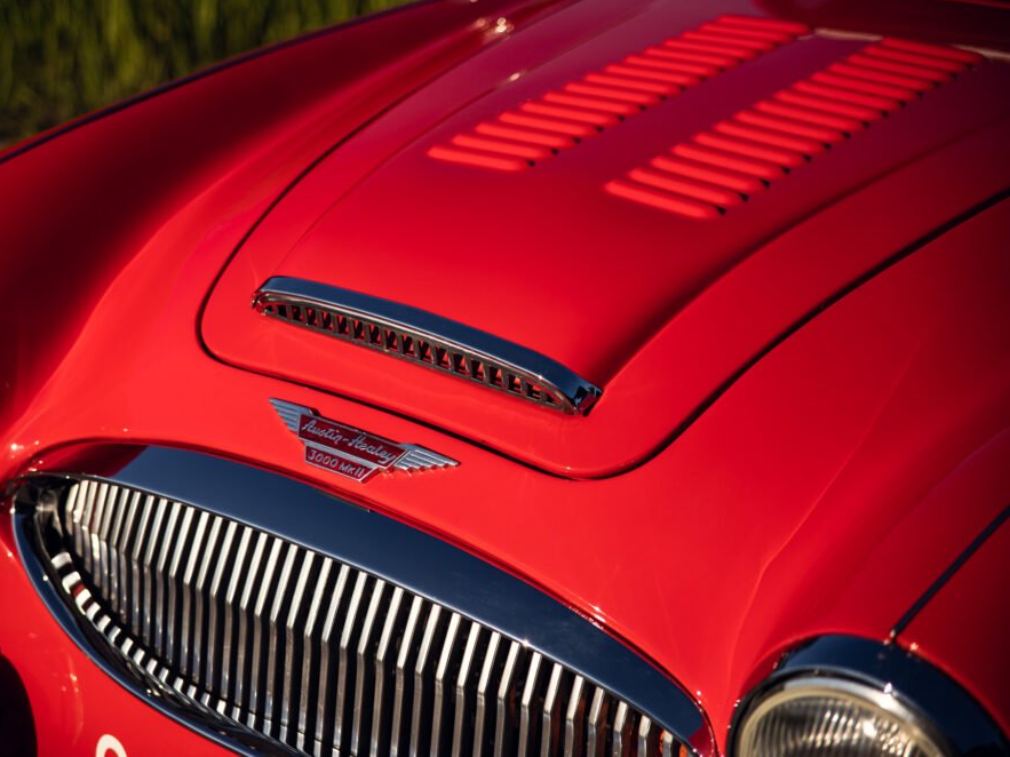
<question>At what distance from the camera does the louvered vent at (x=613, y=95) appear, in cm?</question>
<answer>212.5</answer>
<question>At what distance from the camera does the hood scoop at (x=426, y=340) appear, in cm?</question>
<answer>179.1</answer>
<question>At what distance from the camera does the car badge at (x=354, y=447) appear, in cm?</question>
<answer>176.8</answer>
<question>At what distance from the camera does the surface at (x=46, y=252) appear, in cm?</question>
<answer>208.1</answer>
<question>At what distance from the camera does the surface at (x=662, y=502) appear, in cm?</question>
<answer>165.5</answer>
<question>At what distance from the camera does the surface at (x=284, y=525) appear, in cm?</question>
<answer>174.7</answer>
